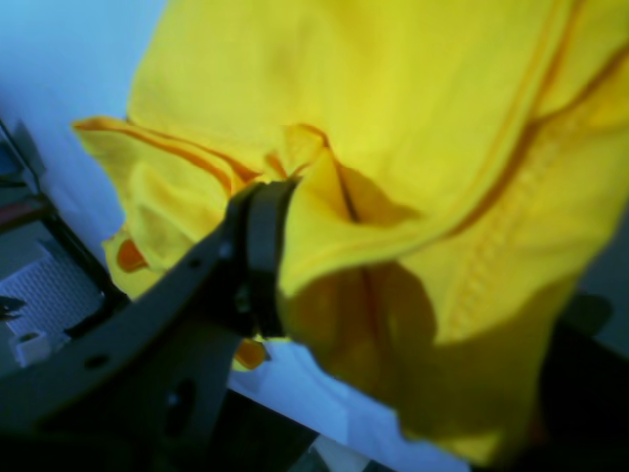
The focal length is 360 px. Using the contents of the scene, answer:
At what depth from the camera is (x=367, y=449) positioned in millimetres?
250

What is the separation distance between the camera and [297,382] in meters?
0.287

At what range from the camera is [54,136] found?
47.3 cm

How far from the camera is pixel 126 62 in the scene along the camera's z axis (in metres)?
0.215

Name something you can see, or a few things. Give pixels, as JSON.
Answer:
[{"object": "T-shirt", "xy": [428, 164]}]

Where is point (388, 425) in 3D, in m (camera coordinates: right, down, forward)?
(0.043, 0.111, 0.207)

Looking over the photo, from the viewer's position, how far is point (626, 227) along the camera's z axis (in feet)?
0.242

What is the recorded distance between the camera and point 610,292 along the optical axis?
0.270ft

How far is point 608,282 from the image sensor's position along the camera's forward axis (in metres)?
0.082

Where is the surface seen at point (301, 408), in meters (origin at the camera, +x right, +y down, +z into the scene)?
(-0.011, 0.149, 0.311)

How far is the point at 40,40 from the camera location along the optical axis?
314 millimetres
